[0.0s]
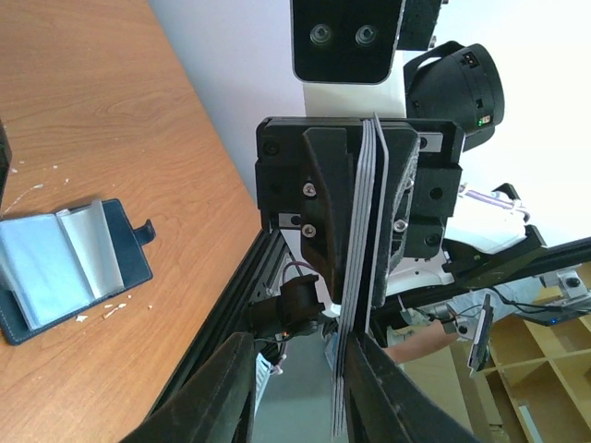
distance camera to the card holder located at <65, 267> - 14 in.
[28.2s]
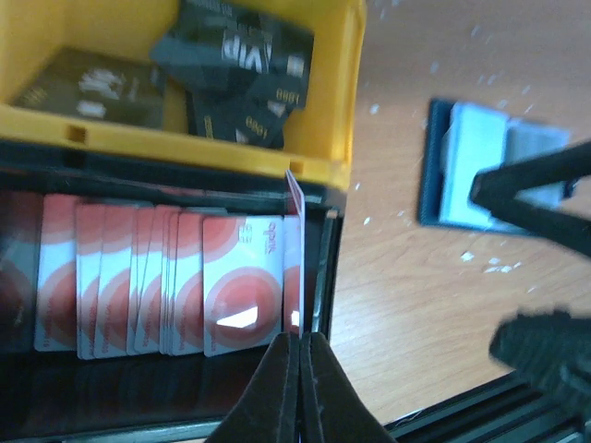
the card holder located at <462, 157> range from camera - 11 in.
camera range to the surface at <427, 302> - 12 in.
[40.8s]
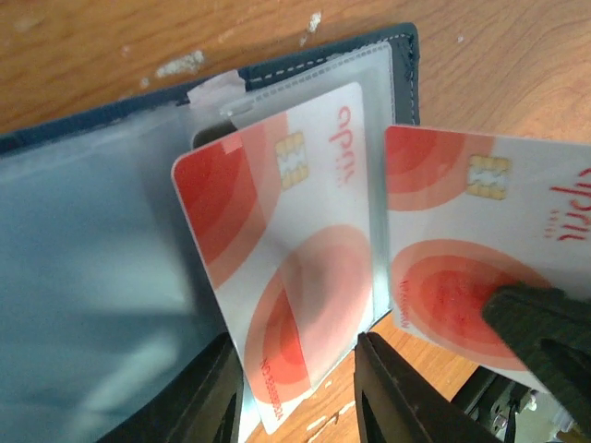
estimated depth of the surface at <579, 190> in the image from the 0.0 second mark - 29 in.
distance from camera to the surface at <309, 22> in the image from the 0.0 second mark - 6 in.
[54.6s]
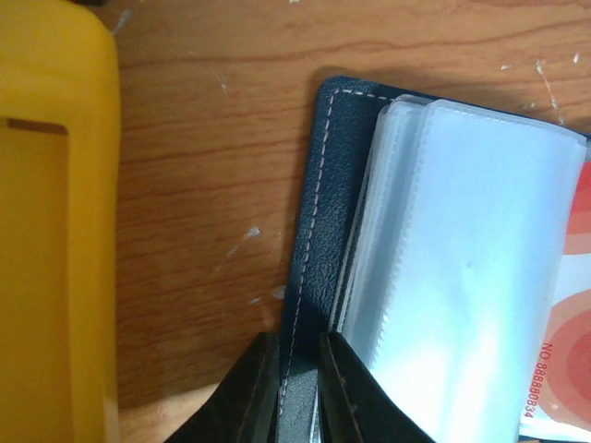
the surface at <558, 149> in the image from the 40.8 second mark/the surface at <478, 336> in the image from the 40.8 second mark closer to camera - The surface at <558, 149> in the image from the 40.8 second mark.
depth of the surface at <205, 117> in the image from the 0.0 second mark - 30 in.
